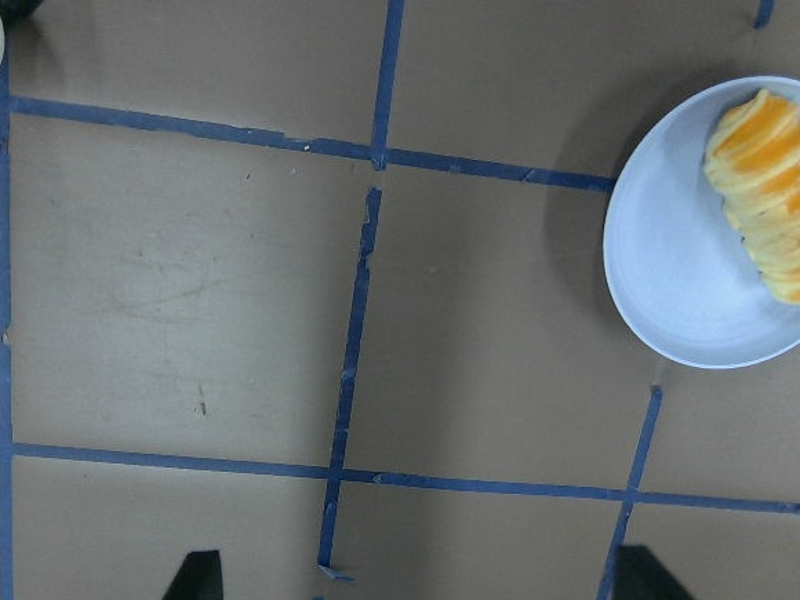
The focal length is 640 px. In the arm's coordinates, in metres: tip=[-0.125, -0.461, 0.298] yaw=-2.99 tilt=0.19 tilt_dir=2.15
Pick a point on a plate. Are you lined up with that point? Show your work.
Plate: pixel (687, 290)
Where the gripper would land: (344, 295)
Gap right in the image: about 0.251 m
Gap up in the image: about -0.003 m
Image right, in the arm's axes = (cos(yaw), sin(yaw)) = (cos(-2.99), sin(-2.99)) = (-0.989, -0.151)
Image up, in the arm's axes = (-sin(yaw), cos(yaw)) = (0.151, -0.989)
Move = gap right * image right + gap up * image up = 0.251 * (-0.989, -0.151) + (-0.003) * (0.151, -0.989) = (-0.249, -0.035) m
Goal = tip + move = (-0.125, -0.461) + (-0.249, -0.035) = (-0.374, -0.496) m
Length of the move = sqrt((-0.249)^2 + (-0.035)^2) = 0.251 m
Lined up (within 0.02 m)? 0.251 >= 0.02, so no
